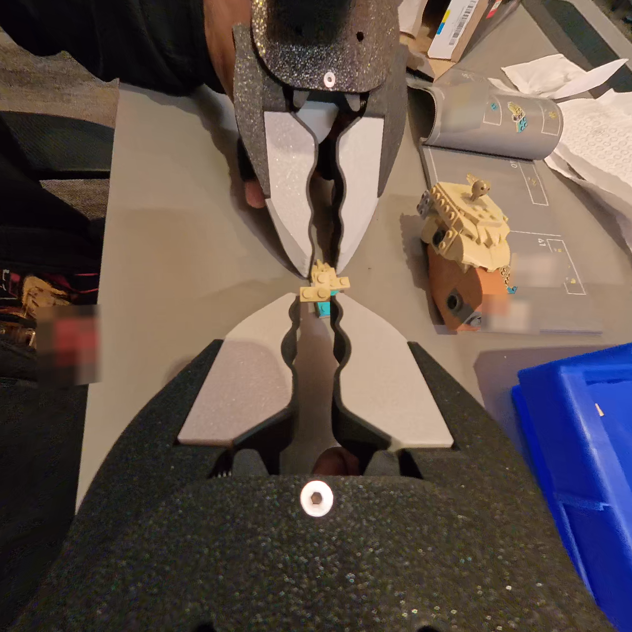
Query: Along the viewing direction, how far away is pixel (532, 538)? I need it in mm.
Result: 49 millimeters
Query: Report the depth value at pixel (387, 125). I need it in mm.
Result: 151 millimeters
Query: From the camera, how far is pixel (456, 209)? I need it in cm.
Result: 16.6 centimeters
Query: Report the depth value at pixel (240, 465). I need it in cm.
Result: 5.8 centimeters
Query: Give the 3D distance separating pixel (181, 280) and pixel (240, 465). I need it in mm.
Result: 148 millimeters
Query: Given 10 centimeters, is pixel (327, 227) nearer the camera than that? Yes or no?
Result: No
